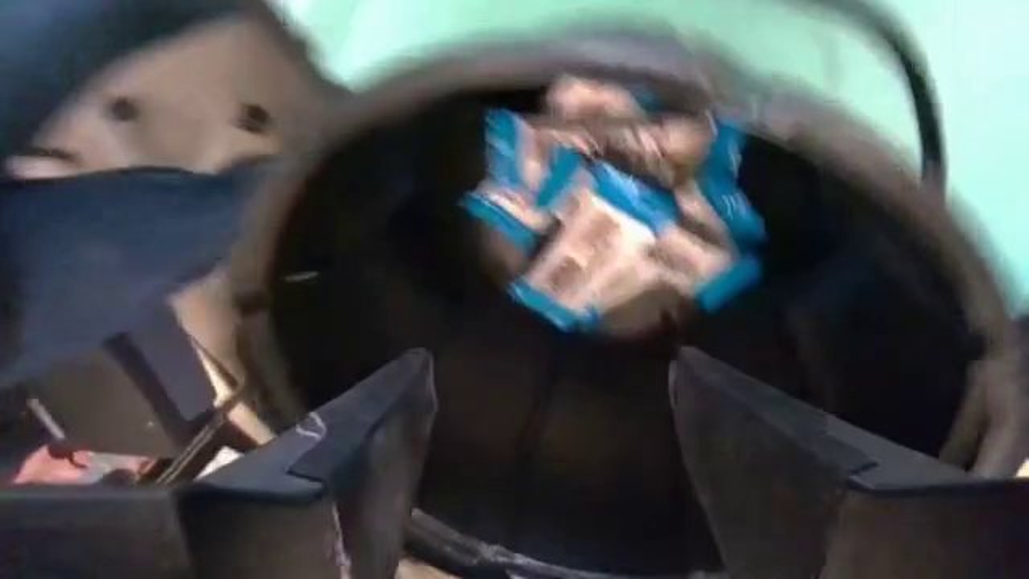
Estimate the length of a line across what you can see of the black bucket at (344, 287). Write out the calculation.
True span ≈ 16.9 cm
Edge pixels: (268, 416), (940, 194)
Apparent span = sqrt((940 - 268)^2 + (416 - 194)^2) = 708 px
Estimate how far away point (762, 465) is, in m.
0.075
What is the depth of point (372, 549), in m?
0.071
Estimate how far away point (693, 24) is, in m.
0.194
